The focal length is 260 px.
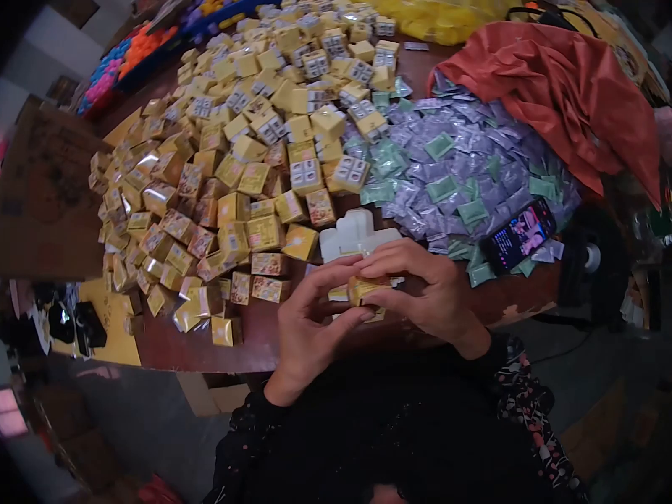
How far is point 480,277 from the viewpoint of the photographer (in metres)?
0.378

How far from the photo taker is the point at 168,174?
0.326 meters

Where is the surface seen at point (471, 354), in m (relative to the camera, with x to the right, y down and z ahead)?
(0.166, 0.127, 0.267)

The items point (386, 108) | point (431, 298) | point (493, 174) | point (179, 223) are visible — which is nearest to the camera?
point (431, 298)

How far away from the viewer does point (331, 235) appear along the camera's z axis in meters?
0.406

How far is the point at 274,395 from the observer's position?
27.4 cm

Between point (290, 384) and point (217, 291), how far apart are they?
0.692 feet

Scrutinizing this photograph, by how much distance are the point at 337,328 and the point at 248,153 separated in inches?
11.92

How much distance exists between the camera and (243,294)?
0.395m

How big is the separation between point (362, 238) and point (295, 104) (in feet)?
0.815

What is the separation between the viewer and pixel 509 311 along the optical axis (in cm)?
37.1

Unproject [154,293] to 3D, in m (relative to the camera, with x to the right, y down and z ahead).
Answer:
(-0.359, 0.080, 0.409)

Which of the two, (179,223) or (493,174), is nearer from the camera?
(179,223)

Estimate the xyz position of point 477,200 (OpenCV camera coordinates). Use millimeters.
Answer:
(234, -88, 377)

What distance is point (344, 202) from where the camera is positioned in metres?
0.424

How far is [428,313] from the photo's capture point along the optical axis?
0.239 metres

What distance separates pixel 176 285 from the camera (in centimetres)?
39.1

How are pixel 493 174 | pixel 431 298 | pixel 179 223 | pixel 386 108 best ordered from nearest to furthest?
1. pixel 431 298
2. pixel 179 223
3. pixel 493 174
4. pixel 386 108

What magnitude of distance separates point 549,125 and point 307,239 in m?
0.464

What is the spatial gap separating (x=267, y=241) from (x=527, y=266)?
440mm

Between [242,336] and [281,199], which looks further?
[242,336]

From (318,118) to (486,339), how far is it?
38.6 cm
